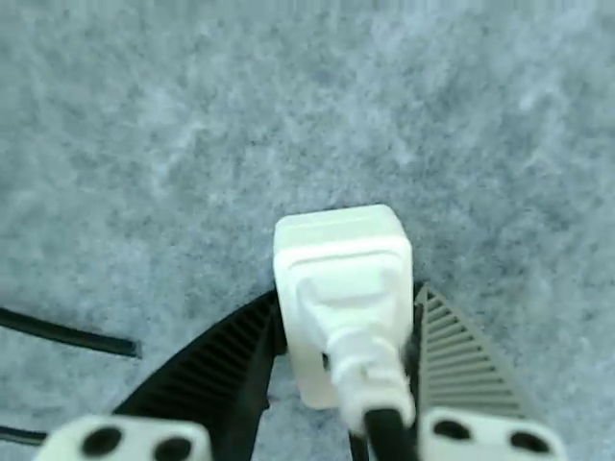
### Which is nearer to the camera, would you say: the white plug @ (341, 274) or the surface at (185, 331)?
The white plug @ (341, 274)

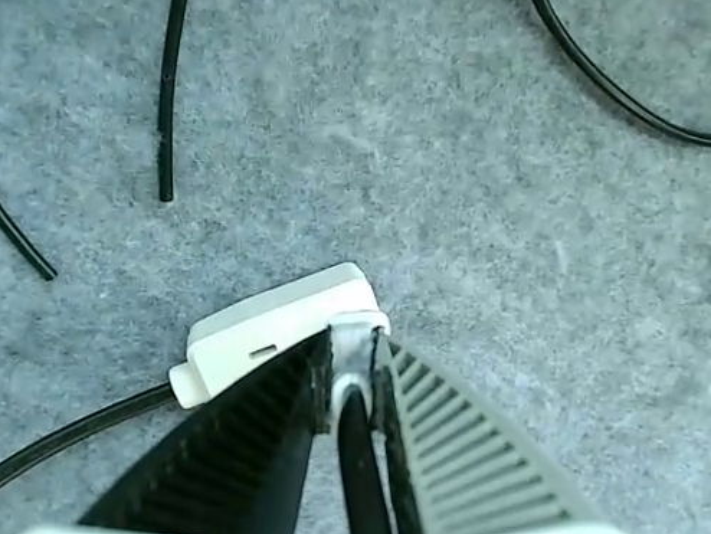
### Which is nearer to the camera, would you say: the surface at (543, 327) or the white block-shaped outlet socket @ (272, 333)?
The white block-shaped outlet socket @ (272, 333)

